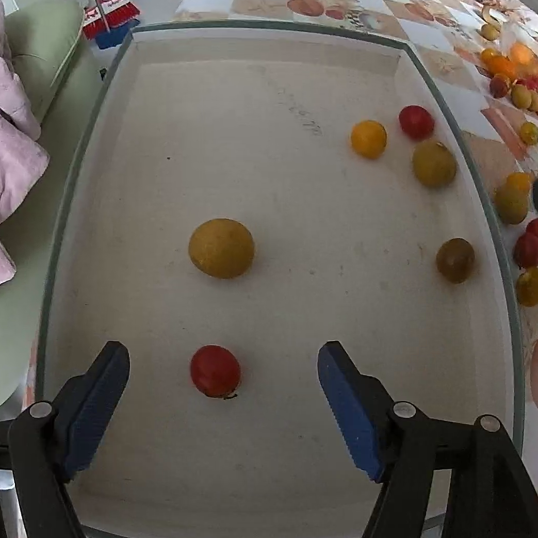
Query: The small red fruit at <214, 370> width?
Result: 2.0 cm
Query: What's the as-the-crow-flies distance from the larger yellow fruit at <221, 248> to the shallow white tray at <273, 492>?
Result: 10.9 cm
